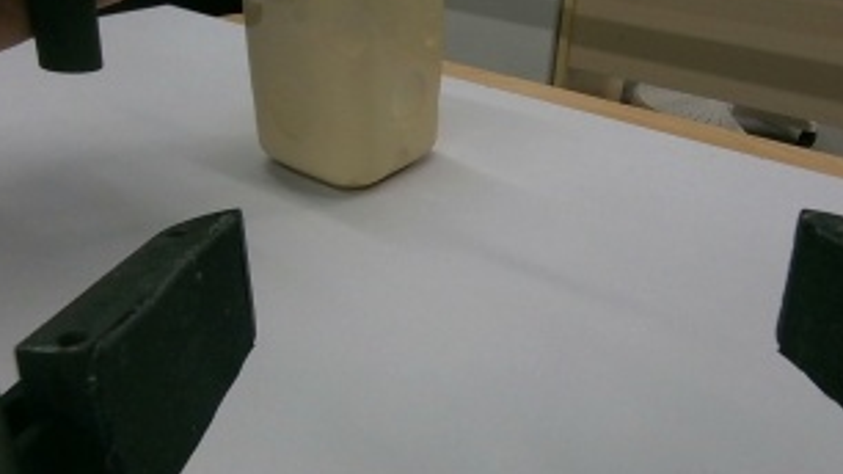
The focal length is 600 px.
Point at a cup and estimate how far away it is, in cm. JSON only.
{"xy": [342, 12], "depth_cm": 26.2}
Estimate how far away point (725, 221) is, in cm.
30.8
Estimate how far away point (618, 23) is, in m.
1.44
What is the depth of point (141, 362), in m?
0.07
